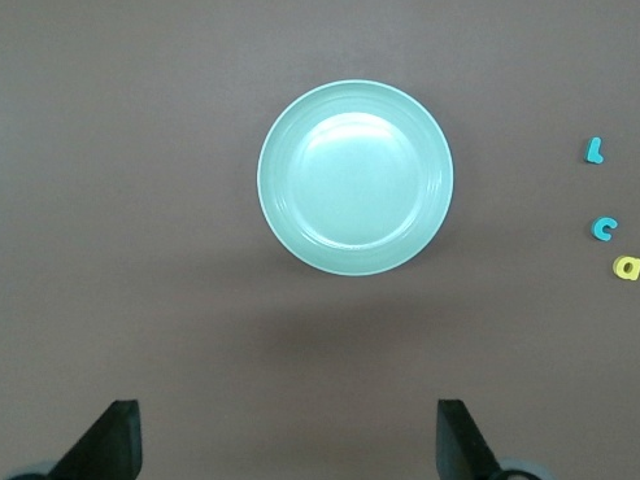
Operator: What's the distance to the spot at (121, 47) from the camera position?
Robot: 51.2 cm
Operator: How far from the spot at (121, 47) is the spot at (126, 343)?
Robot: 32.0 cm
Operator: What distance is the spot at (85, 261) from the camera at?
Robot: 55.3 cm
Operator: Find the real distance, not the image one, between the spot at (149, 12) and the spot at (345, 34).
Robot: 20.2 cm
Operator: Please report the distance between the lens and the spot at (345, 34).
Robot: 50.2 cm
